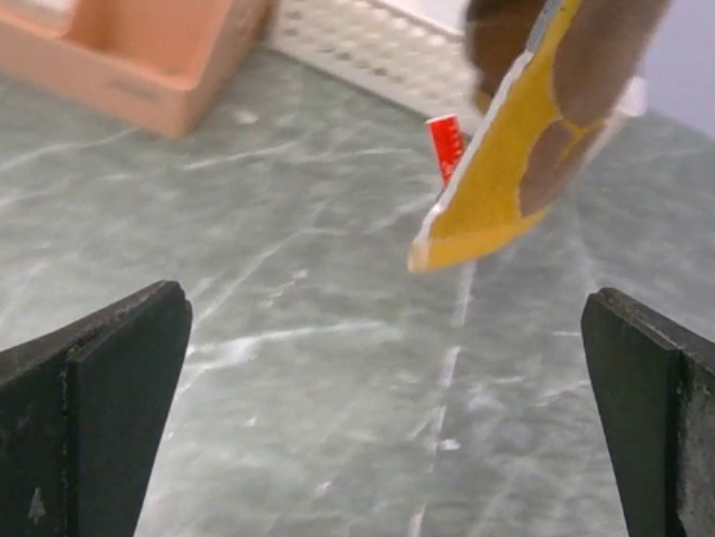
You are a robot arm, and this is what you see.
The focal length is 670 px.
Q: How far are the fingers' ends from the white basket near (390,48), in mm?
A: 385 mm.
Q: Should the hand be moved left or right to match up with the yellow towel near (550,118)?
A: Right.
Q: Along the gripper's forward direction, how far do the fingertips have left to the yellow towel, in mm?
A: 133 mm.
